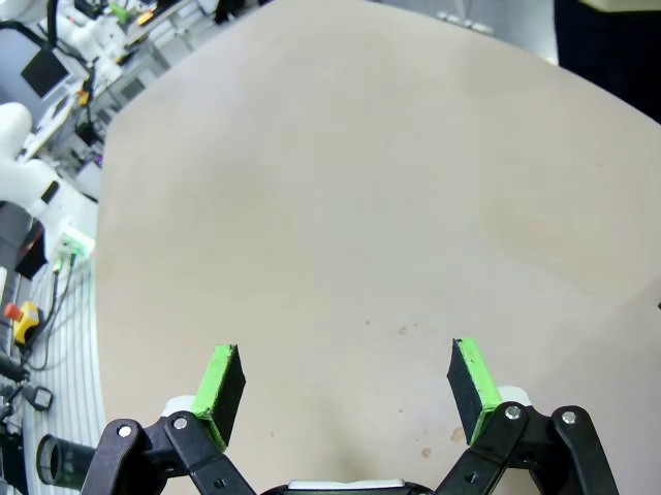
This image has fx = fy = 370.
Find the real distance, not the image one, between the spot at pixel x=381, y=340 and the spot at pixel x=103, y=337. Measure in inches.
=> 12.7 in
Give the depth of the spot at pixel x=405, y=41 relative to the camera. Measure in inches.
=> 17.6 in
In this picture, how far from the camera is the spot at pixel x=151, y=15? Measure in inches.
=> 62.9 in
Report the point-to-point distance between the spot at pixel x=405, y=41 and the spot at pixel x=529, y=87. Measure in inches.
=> 8.0 in
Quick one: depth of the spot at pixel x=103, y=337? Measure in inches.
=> 14.6 in
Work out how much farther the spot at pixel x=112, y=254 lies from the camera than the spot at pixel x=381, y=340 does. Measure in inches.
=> 8.1 in
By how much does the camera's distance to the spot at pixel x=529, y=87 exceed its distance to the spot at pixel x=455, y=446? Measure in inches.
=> 4.9 in
